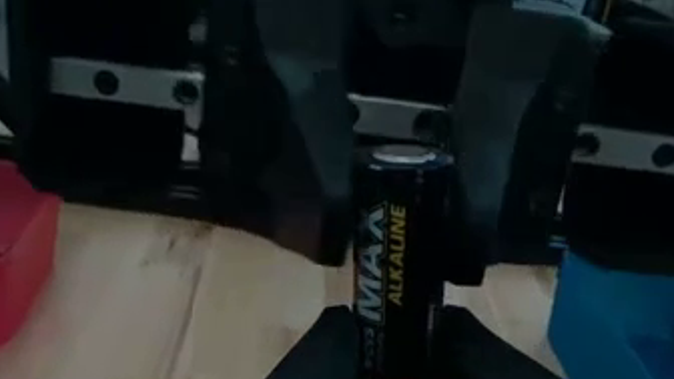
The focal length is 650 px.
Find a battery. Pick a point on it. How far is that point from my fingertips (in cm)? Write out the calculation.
Where the fingertips would meet: at (390, 338), depth ≈ 10.9 cm
Battery: at (404, 171), depth ≈ 8.7 cm
Ahead = object depth - fingertip depth = 8.7 - 10.9 = -2.2 cm
Right of the fingertips ≈ 0.0 cm
Down from the fingertips ≈ -2.6 cm
Distance = √(ahead² + right² + down²) = √((-2.2)² + 0.0² + (-2.6)²) = 3.4 cm
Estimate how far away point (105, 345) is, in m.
0.40
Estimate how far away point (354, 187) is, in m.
0.09
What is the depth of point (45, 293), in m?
0.43
